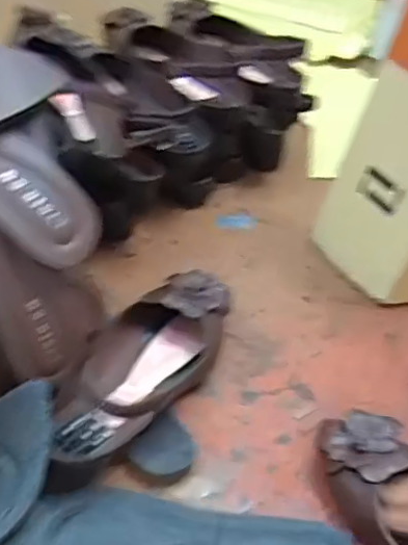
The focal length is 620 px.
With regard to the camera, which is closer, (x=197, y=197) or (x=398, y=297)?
(x=398, y=297)

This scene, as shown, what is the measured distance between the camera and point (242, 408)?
0.51 metres

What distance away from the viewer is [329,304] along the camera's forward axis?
2.057 feet

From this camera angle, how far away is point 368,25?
112.0 cm

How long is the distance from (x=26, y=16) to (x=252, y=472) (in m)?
0.50

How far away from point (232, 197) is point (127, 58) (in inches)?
7.51

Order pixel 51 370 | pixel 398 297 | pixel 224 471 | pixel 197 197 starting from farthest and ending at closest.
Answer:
1. pixel 197 197
2. pixel 398 297
3. pixel 224 471
4. pixel 51 370

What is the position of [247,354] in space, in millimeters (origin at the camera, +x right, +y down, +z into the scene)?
(38, 76, 562)

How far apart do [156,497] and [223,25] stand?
645 mm

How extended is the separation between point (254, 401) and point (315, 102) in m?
0.41

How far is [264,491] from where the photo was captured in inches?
17.99

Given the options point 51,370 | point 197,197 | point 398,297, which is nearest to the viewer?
point 51,370

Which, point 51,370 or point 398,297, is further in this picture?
point 398,297

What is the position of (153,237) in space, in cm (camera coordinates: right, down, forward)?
(-5.7, -3.4, 68.1)

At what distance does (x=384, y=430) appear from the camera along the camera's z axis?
0.47 meters

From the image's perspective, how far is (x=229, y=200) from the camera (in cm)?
74.6

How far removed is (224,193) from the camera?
749mm

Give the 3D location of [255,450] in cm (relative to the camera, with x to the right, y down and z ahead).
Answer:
(4.0, 14.2, 48.0)

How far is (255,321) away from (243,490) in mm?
185

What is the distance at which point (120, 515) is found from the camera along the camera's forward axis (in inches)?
16.16

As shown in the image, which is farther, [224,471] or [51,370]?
[224,471]

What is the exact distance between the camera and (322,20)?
1.12 metres

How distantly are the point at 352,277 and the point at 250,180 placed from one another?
200 mm
